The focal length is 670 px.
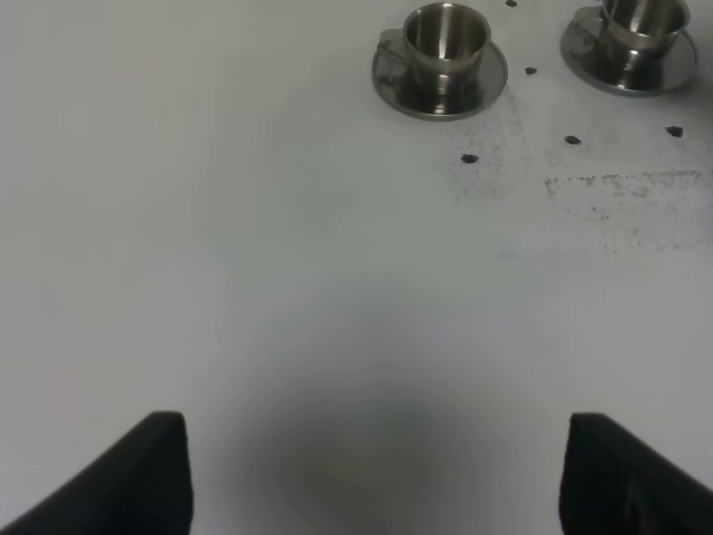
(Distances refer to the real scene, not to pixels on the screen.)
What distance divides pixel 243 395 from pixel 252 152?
0.539 feet

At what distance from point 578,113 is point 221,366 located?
0.926 feet

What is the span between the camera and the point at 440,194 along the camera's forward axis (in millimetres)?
415

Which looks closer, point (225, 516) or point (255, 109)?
point (225, 516)

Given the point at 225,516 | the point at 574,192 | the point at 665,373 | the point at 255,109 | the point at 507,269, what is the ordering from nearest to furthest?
the point at 225,516
the point at 665,373
the point at 507,269
the point at 574,192
the point at 255,109

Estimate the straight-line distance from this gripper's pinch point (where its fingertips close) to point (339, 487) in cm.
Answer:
21.3

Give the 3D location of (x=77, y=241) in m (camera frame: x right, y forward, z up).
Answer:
(-0.167, 0.398, 0.018)

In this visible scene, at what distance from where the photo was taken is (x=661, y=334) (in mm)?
364

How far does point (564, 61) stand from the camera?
1.558 feet

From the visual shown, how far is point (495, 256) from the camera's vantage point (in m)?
0.391

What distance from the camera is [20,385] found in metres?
0.351

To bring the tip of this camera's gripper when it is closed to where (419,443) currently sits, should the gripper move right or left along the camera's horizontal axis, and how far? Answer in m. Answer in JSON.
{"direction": "right", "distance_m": 0.025}

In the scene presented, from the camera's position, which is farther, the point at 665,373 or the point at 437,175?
the point at 437,175

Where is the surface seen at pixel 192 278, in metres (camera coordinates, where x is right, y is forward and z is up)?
(-0.097, 0.384, -0.004)

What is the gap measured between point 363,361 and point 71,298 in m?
0.167

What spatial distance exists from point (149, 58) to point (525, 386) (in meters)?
0.338

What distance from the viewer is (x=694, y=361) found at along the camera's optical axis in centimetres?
35.5

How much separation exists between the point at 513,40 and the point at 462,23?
0.059 m

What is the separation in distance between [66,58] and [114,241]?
0.167m

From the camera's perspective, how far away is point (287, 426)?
0.339 metres

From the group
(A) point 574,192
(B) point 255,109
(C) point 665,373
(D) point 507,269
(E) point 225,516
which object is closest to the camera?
(E) point 225,516

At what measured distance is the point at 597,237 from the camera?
0.397 meters

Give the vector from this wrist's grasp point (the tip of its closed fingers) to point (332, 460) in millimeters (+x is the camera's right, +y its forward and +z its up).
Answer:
(-18, 206, -62)

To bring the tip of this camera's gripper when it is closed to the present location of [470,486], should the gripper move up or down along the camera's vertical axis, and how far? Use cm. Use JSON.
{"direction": "down", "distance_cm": 7.2}

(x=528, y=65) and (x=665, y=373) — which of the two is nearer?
(x=665, y=373)

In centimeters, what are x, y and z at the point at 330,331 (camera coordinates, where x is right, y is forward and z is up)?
(-1.8, 36.6, -3.3)

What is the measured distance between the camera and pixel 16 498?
32.1 cm
